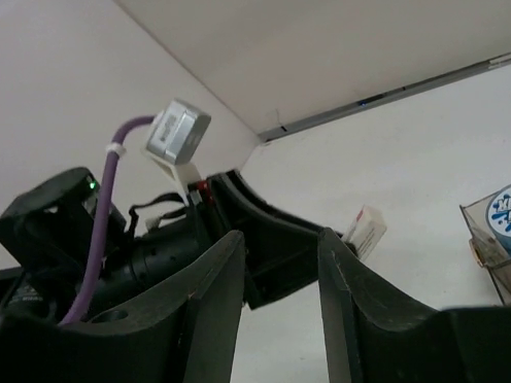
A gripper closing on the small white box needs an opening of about 2.5 cm.
